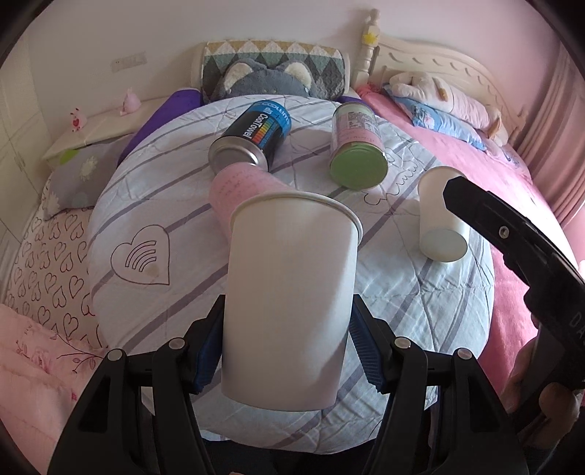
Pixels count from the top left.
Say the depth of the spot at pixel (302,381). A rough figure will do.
0.08 meters
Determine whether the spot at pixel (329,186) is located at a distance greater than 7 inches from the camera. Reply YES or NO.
YES
